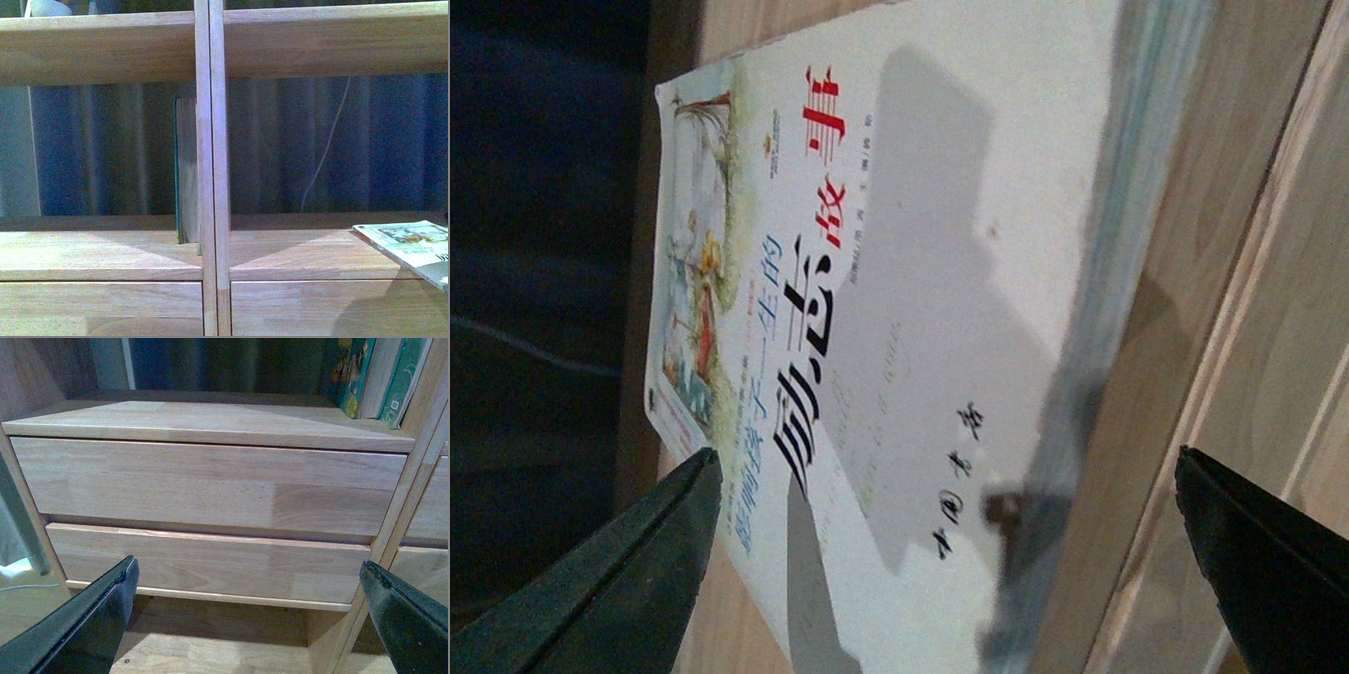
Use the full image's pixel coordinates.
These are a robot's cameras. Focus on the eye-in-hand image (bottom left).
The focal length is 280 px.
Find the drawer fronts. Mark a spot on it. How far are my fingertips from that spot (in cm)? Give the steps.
Where the fingertips would meet: pixel (248, 568), depth: about 10.2 cm
Drawer fronts: pixel (203, 488), depth: about 40.6 cm
Forward = object depth - fingertip depth = 40.6 - 10.2 = 30.4 cm
Right of the fingertips: about -3.8 cm
Down from the fingertips: about -5.3 cm
Total distance = sqrt(forward^2 + right^2 + down^2) = sqrt(30.4^2 + (-3.8)^2 + (-5.3)^2) = 31.1 cm
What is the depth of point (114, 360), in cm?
68.1
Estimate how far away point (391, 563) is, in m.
0.45
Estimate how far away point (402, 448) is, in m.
0.35
